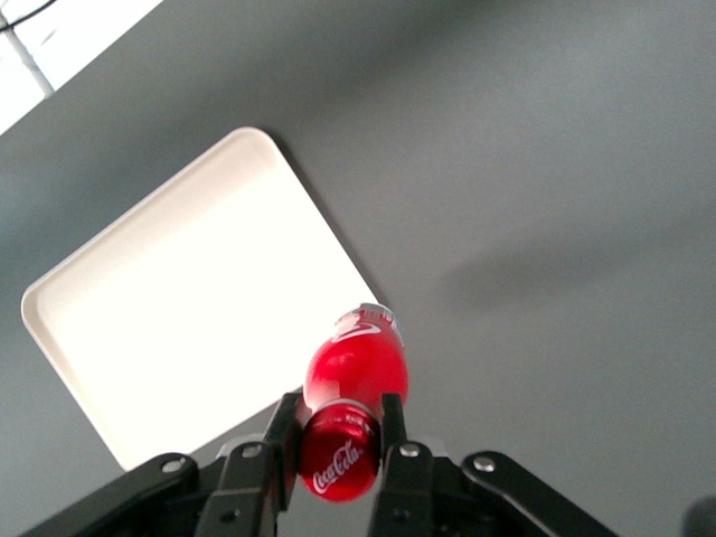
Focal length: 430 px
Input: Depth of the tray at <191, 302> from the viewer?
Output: 48.2 centimeters
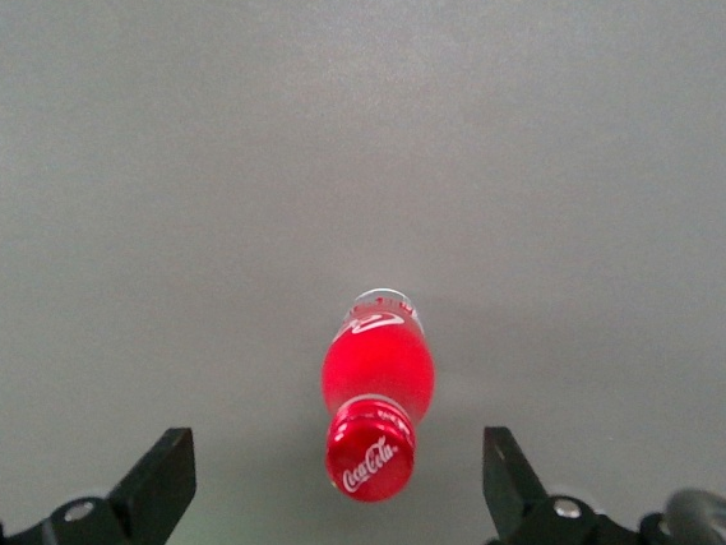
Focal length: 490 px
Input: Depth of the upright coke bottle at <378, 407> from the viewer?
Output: 15.0 centimeters
